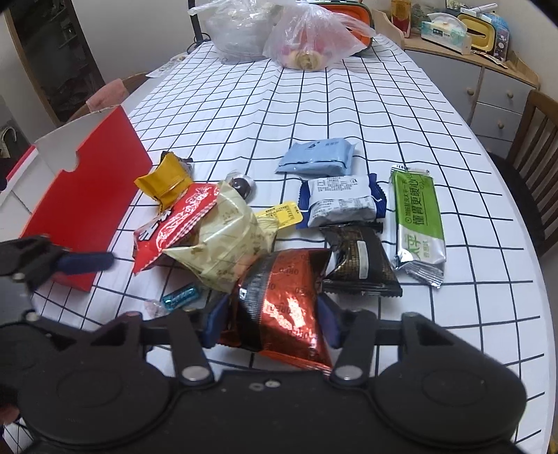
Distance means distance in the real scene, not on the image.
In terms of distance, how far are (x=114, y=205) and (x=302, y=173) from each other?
0.227 metres

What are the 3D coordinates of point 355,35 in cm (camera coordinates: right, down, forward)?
(17.8, -44.3, 42.2)

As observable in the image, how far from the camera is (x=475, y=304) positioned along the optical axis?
167 millimetres

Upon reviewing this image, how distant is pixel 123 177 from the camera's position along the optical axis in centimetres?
28.2

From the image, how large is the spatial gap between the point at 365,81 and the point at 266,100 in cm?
20.1

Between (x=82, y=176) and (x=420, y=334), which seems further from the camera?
(x=82, y=176)

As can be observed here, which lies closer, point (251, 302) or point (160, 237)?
point (251, 302)

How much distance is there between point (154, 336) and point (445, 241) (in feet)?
0.788

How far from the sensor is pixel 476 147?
0.893 ft

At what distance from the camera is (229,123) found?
0.374 meters

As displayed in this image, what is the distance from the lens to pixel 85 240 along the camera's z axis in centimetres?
22.9

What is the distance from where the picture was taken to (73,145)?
0.318 metres

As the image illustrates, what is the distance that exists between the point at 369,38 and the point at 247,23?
29.4 centimetres

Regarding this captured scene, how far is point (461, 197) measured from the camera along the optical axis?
0.230m

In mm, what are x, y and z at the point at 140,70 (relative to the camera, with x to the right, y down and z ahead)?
(-618, -774, 900)

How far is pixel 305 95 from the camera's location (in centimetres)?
39.4

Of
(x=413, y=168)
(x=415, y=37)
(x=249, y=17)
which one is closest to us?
(x=413, y=168)

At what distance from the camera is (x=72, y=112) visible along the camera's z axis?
7.365ft

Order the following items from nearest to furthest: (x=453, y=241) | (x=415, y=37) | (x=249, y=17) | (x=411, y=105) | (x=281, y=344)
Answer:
(x=281, y=344) < (x=453, y=241) < (x=411, y=105) < (x=249, y=17) < (x=415, y=37)

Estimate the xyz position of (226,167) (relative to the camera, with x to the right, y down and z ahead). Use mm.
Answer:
(-58, -87, 308)

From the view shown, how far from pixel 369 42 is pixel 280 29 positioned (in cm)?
21.4

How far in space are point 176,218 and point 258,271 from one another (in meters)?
0.081

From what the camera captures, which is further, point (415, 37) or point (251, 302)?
point (415, 37)
